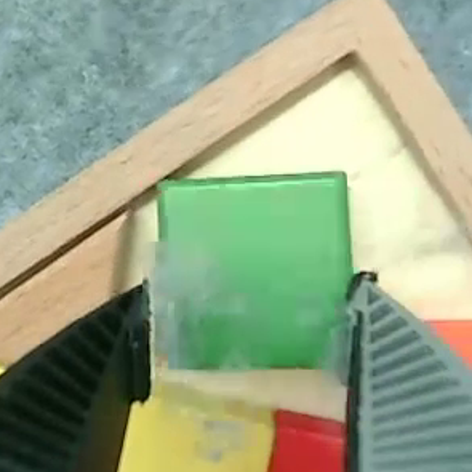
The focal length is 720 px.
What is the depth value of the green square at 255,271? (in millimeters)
123
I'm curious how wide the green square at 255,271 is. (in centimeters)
3
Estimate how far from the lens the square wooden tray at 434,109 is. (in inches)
5
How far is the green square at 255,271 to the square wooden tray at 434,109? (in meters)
0.05
